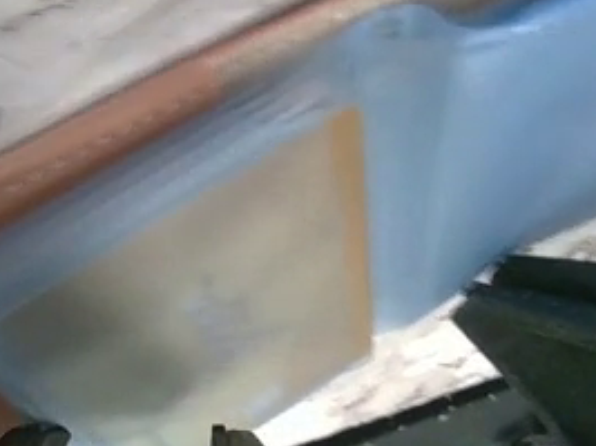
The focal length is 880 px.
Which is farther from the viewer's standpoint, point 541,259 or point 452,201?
point 541,259

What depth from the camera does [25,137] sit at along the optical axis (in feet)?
0.332

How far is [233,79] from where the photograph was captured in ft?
0.355

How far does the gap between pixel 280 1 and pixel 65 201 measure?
3.5 centimetres

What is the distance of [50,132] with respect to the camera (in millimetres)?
102

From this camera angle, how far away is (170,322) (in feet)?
0.425

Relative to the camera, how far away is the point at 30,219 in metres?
0.103

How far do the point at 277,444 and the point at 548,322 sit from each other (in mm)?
105

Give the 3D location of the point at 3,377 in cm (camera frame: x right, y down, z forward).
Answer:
(-4.1, 2.2, 11.7)

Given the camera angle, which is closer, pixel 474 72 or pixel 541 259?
pixel 474 72

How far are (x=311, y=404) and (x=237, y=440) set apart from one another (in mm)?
107

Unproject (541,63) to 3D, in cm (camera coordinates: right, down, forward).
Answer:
(3.1, -2.0, 12.4)

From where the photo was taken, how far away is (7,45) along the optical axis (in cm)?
9.0

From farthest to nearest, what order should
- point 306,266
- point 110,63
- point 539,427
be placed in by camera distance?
point 539,427
point 306,266
point 110,63

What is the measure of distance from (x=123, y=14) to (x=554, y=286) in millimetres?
125

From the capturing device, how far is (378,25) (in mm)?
111

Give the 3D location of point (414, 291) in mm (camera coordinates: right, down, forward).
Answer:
(22, 13, 172)

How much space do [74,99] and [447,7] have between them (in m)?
0.048

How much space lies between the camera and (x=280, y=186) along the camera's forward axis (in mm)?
117

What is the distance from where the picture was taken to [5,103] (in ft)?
0.314

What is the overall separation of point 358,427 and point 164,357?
7.19 inches

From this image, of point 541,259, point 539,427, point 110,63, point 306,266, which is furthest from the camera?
point 539,427

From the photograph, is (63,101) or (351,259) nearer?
(63,101)
